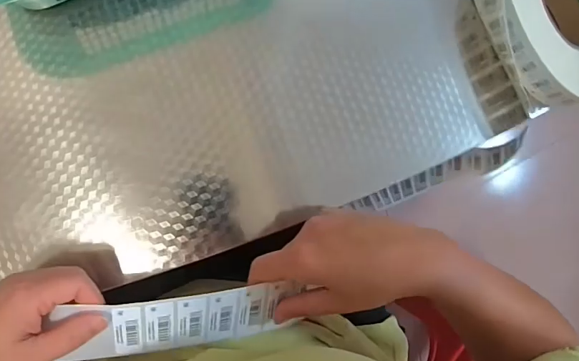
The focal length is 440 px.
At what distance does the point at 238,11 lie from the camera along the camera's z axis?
0.43 metres

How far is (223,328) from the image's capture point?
0.31 meters

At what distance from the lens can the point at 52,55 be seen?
1.211 feet

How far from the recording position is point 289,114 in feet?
6.44

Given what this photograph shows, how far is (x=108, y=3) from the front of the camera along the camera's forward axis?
340 millimetres

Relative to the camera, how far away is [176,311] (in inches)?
11.13

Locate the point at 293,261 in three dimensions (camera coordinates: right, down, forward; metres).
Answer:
(0.004, 0.053, 0.288)

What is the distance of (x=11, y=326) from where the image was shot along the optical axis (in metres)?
0.22

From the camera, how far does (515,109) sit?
1.384ft

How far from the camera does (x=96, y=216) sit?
5.68 meters
